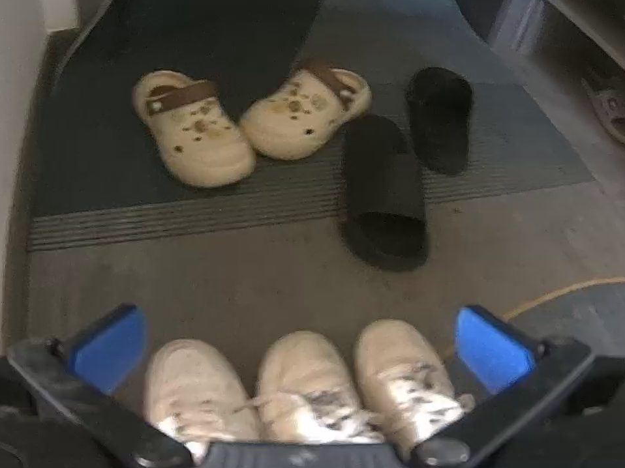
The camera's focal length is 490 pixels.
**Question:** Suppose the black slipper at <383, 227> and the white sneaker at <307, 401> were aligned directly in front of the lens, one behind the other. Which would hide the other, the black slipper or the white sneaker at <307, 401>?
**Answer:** the white sneaker

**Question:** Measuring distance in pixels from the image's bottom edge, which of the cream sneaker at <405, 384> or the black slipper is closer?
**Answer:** the cream sneaker

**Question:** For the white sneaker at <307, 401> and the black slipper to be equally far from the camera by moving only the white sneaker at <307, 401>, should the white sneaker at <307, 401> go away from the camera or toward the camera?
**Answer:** away from the camera

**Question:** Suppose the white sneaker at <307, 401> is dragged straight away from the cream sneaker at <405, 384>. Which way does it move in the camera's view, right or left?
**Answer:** left

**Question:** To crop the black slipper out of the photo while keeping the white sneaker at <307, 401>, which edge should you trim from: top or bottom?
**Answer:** top

